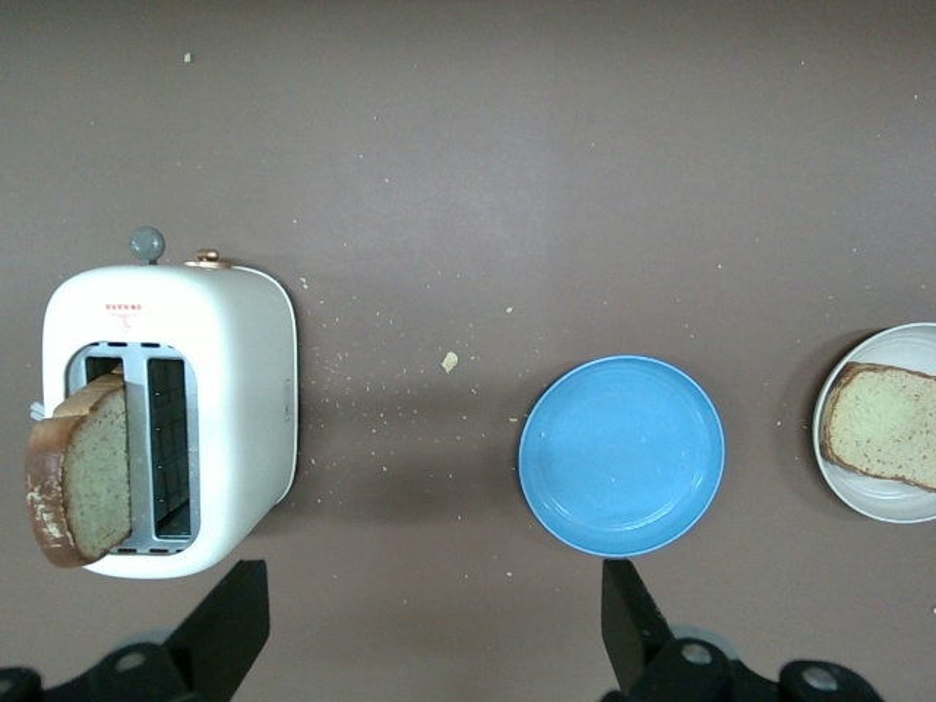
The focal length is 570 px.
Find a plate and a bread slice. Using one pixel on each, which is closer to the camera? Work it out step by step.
Plate: at (622, 442), depth ≈ 55.4 cm
Bread slice: at (76, 457), depth ≈ 33.0 cm
Compare the depths: 33.0 < 55.4
Closer to the camera: bread slice
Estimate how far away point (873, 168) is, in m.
0.531
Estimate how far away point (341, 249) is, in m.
0.528
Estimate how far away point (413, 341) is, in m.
0.541
